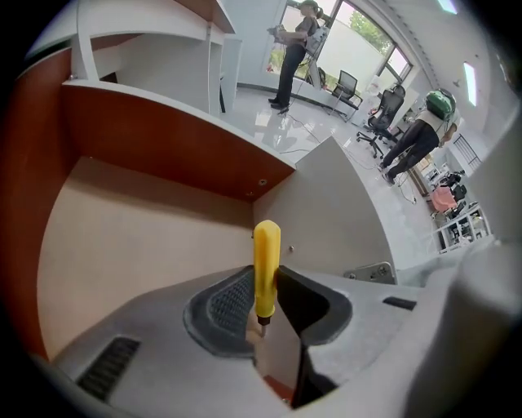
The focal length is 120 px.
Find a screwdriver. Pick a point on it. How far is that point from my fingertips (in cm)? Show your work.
Where the fingertips would meet: pixel (272, 263), depth ~ 11.0 cm
Screwdriver: pixel (267, 269), depth ~ 9.6 cm
Forward = object depth - fingertip depth = 9.6 - 11.0 = -1.4 cm
Right of the fingertips ~ -0.5 cm
Down from the fingertips ~ -0.1 cm
Total distance = sqrt(forward**2 + right**2 + down**2) = sqrt((-1.4)**2 + (-0.5)**2 + (-0.1)**2) = 1.5 cm
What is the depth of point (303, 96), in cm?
209.0
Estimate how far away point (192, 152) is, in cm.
11.8
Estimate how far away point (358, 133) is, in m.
1.913
